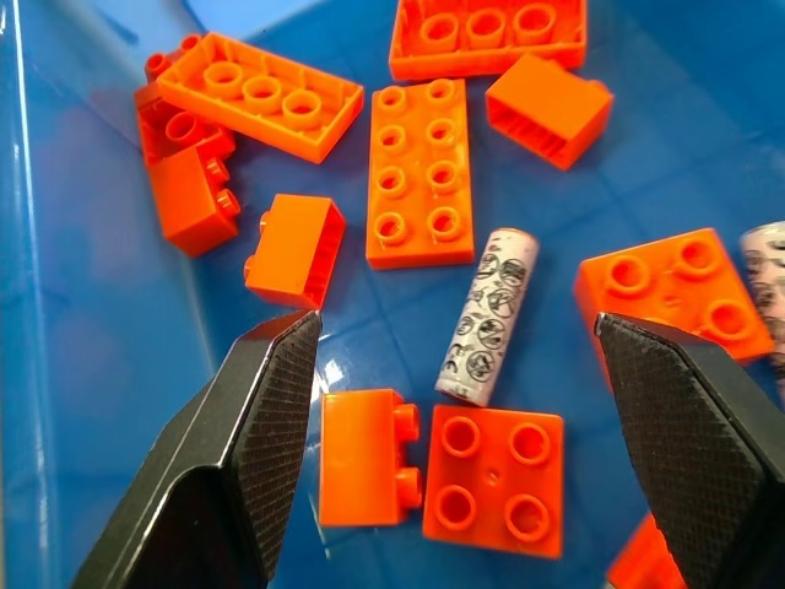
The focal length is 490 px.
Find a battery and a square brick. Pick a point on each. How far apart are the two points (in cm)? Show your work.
Battery: pixel (487, 317), depth ≈ 13.0 cm
Square brick: pixel (494, 482), depth ≈ 11.4 cm
Gap in the image plane ≈ 3.8 cm
Depth gap = 13.0 − 11.4 = 1.6 cm
Distance = √(gap in the image plane² + depth gap²) = √(3.8² + 1.6²) = 4.1 cm
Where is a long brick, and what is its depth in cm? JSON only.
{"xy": [420, 171], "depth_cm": 15.4}
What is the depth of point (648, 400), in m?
0.082
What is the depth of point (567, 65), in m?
0.162
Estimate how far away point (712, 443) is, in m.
0.064
